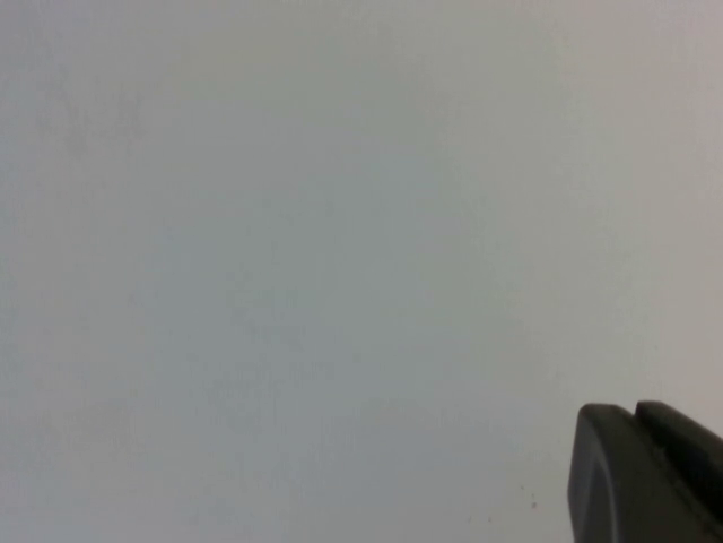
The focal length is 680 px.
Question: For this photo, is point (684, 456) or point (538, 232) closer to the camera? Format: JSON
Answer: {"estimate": "point (684, 456)"}

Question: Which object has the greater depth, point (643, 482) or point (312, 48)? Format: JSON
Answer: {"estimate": "point (312, 48)"}

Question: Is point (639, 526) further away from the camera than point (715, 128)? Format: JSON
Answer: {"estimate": false}

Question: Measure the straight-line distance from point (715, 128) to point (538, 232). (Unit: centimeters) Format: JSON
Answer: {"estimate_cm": 15.1}

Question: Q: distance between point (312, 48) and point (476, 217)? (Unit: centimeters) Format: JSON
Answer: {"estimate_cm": 17.0}

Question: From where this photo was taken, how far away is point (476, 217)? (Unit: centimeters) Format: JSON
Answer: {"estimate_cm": 51.1}

